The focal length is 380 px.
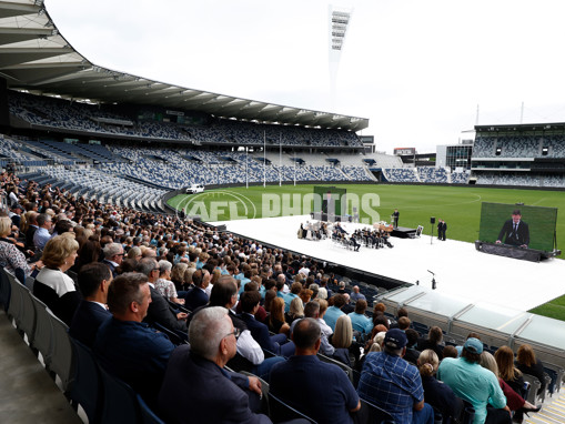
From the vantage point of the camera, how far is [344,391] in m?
2.94

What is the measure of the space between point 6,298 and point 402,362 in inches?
219

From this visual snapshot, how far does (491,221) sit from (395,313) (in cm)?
1334

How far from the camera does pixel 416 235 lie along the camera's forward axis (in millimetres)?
24645

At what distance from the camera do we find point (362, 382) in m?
3.80

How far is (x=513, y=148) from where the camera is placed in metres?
78.6

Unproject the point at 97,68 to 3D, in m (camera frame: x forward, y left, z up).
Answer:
(41.63, 20.42, 15.83)

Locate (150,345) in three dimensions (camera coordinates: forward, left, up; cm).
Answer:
(273, 95, -96)

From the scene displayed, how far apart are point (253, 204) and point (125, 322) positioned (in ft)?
119

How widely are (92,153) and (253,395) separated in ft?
182

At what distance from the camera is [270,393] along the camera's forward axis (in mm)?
3072

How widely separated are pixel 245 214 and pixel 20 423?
96.8 feet

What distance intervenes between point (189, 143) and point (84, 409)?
74796 millimetres

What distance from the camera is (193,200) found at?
40554 mm

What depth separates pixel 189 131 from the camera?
74050 mm

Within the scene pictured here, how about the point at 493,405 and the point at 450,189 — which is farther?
the point at 450,189

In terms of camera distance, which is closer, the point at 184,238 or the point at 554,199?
the point at 184,238

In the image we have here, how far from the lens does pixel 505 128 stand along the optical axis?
7973 centimetres

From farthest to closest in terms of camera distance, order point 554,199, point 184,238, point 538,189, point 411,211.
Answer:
point 538,189 → point 554,199 → point 411,211 → point 184,238

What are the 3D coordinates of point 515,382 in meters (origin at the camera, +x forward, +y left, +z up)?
(5.13, -3.14, -2.29)

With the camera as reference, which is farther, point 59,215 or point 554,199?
point 554,199

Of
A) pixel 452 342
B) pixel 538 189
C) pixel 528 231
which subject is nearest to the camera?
pixel 452 342

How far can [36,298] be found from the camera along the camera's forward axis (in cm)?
423
